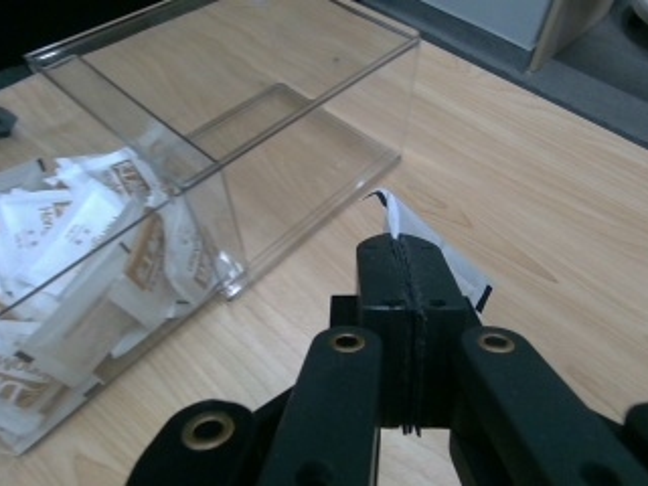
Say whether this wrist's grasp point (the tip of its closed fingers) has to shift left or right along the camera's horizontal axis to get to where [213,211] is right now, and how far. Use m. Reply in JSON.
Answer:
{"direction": "left", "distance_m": 0.073}

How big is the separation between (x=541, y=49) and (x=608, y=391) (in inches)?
57.60

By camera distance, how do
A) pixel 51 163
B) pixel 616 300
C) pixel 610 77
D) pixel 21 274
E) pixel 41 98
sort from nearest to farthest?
pixel 21 274, pixel 616 300, pixel 51 163, pixel 41 98, pixel 610 77

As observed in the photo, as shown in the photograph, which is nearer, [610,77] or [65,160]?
[65,160]

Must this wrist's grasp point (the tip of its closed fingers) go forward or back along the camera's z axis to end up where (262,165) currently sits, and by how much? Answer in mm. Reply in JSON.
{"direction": "forward", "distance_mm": 128}

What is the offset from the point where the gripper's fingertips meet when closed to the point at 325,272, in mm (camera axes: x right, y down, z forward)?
(-16, 14, 197)

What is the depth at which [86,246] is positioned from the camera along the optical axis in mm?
255

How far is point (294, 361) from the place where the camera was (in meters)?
0.27

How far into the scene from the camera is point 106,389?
26.5cm

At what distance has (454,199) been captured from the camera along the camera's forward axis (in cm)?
34.5

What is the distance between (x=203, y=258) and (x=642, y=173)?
0.36m

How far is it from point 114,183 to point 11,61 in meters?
1.44

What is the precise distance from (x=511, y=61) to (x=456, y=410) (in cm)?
167.8

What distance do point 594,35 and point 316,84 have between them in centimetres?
170.5

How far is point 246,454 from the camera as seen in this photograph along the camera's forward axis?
0.177ft

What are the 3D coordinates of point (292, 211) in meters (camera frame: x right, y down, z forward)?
(-0.020, -0.021, 0.295)

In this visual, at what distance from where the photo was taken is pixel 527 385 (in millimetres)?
58

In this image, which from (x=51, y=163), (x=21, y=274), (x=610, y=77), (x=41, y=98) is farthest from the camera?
(x=610, y=77)

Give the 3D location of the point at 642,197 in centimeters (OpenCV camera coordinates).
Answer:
(26.2, -3.8, 34.1)

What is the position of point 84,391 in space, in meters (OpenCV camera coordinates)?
(-0.131, 0.082, 0.251)

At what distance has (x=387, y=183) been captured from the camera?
0.36 m

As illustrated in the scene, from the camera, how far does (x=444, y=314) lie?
0.251 ft

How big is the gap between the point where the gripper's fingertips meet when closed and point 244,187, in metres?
0.15

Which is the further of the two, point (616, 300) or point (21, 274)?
point (616, 300)

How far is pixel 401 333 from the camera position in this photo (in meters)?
0.08

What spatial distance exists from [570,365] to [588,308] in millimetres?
47

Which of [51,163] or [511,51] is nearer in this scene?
[51,163]
